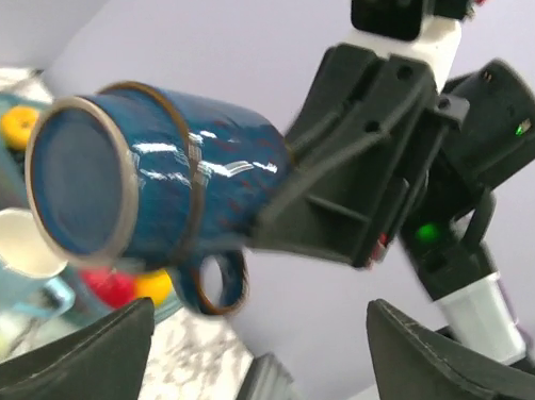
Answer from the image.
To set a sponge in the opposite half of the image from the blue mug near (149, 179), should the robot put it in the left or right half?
right

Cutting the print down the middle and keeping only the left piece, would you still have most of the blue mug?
yes

